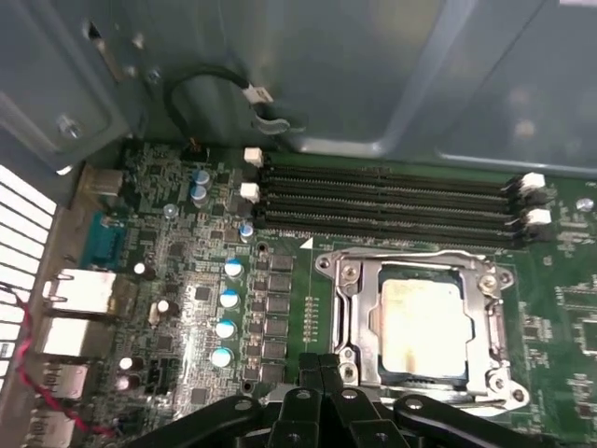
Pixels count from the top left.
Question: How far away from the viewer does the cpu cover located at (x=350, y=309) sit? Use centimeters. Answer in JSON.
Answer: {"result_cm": 17.6}

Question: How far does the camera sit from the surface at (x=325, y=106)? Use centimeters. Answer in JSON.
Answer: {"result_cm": 17.9}

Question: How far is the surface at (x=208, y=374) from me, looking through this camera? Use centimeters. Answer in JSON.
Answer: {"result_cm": 16.8}

